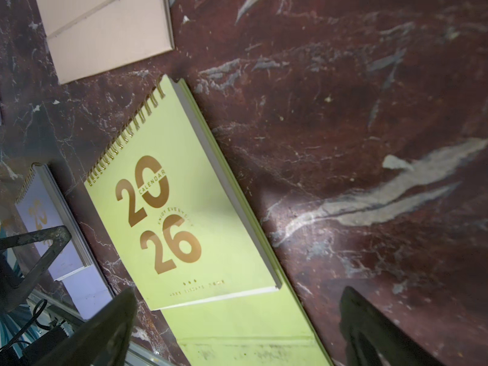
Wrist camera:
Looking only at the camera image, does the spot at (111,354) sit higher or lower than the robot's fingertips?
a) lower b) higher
a
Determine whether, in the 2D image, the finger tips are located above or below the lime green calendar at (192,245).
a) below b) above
a
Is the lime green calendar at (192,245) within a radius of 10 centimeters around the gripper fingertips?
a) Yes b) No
a
